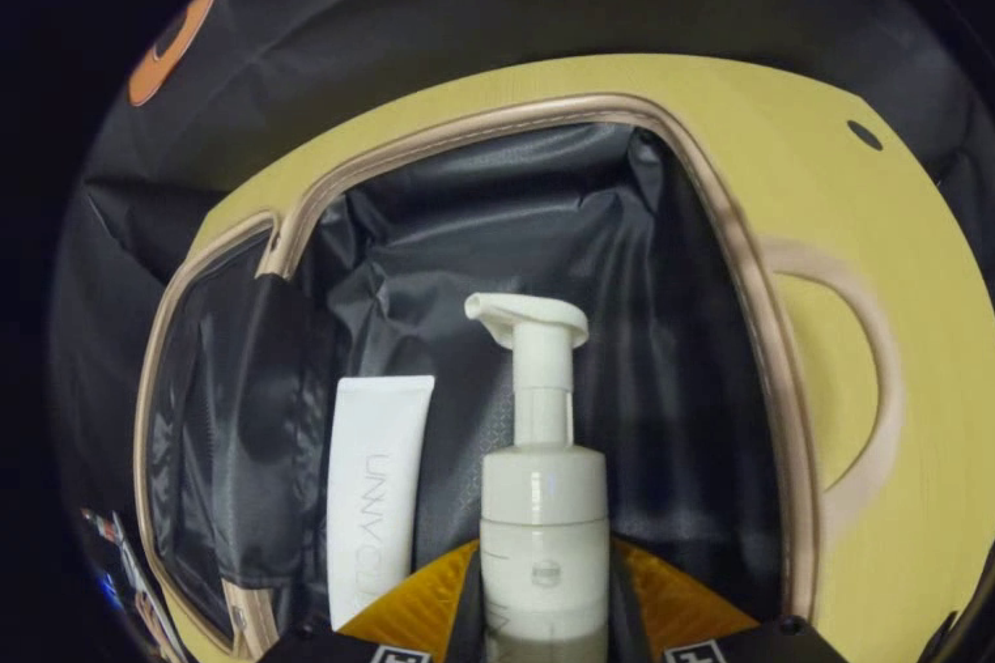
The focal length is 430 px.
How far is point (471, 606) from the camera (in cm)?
10.3
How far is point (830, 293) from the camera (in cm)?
22.2
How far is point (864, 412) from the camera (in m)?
0.199
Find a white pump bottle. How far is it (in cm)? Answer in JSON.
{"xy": [545, 538], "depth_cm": 11.0}
